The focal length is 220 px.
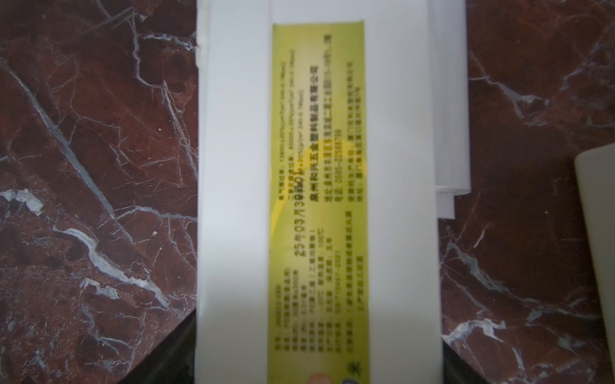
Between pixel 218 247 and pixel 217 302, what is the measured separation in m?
0.016

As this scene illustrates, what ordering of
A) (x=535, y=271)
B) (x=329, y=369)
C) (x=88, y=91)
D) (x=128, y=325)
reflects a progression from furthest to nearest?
(x=88, y=91) > (x=128, y=325) > (x=535, y=271) > (x=329, y=369)

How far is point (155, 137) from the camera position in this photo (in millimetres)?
189

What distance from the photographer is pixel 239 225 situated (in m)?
0.068

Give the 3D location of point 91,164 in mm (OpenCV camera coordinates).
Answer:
(-186, -24, 193)

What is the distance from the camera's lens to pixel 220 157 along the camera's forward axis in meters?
0.070

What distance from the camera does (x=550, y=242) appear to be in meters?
0.150

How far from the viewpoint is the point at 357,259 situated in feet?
0.213

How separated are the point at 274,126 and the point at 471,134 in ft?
0.547

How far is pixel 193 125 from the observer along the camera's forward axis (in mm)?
186

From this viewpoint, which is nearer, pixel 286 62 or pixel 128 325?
pixel 286 62

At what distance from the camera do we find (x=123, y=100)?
0.642 feet

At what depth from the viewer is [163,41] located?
0.198m

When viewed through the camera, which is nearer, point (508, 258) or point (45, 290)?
point (508, 258)

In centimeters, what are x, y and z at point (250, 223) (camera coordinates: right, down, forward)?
(-1.6, 0.9, 6.8)

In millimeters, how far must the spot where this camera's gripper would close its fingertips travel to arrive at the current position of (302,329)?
33

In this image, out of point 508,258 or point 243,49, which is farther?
point 508,258

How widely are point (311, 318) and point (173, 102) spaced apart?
0.666 feet

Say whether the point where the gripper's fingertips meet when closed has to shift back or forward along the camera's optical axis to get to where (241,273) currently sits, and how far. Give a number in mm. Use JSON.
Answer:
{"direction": "back", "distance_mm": 28}

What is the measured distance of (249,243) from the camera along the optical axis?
0.222 feet

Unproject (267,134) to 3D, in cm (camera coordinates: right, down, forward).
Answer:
(-1.0, -1.8, 6.9)

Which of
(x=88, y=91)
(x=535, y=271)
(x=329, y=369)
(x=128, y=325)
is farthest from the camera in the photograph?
(x=88, y=91)

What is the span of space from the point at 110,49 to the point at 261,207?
251mm

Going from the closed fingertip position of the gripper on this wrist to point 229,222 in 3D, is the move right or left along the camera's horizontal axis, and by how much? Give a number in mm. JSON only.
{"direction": "left", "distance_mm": 23}

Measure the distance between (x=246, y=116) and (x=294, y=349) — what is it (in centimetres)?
6.9

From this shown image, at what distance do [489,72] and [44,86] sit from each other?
1.289 feet

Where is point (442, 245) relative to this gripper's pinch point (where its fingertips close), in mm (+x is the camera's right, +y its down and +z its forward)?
(102, -15, 61)
